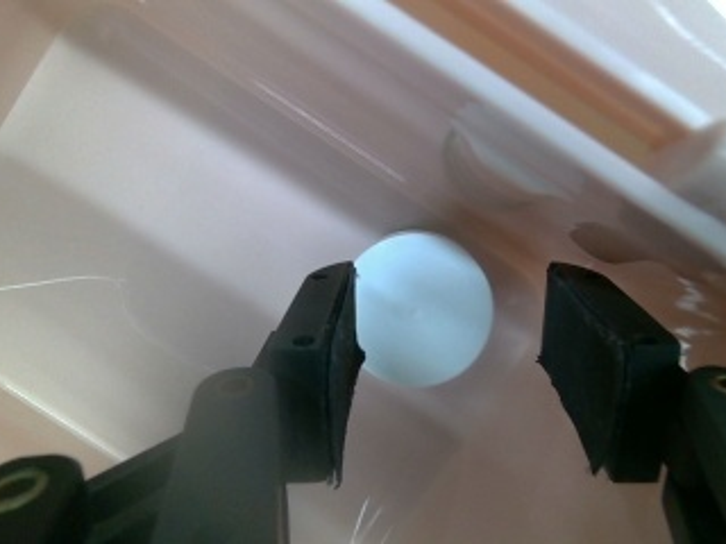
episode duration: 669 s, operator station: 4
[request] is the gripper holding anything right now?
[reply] No, the jaws look open
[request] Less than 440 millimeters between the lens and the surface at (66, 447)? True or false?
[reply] True.
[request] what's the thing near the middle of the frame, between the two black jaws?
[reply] It's a round, pale blue-white object that looks like a ball or a cap.
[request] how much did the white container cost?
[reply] I can't tell the price of the container from a photo.
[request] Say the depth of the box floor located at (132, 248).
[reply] It's 189 millimeters away.
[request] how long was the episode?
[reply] 669 s
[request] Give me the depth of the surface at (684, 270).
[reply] Estimated at 61 millimeters.
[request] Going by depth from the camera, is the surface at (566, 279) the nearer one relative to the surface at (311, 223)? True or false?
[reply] True.
